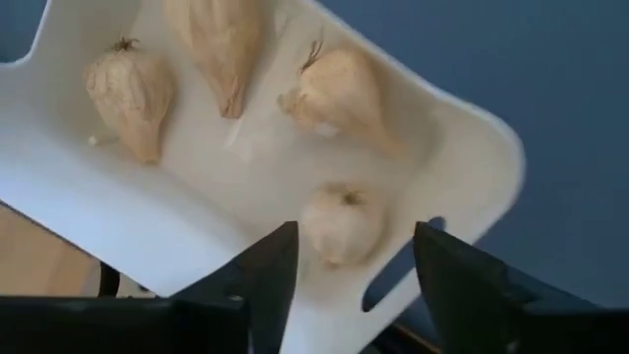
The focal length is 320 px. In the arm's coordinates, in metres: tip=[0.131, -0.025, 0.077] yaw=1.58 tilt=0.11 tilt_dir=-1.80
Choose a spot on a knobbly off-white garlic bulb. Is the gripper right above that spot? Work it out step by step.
Knobbly off-white garlic bulb: pixel (332, 104)
Going straight down, the gripper lands at: (350, 167)
Offset right in the picture ≈ -0.009 m
Offset up in the picture ≈ 0.039 m
Picture right, in the arm's axes = (cos(yaw), sin(yaw)) = (cos(1.58), sin(1.58)) = (-0.009, 1.000)
Picture up, in the arm's axes = (-sin(yaw), cos(yaw)) = (-1.000, -0.009)
Move = offset right × picture right + offset up × picture up = -0.009 × (-0.009, 1.000) + 0.039 × (-1.000, -0.009) = (-0.039, -0.009) m
Target = tip + move = (0.131, -0.025) + (-0.039, -0.009) = (0.092, -0.034) m
Length of the move = √((-0.039)² + (-0.009)²) = 0.040 m
Lined up (within 0.02 m)? 0.040 ≥ 0.02, so no
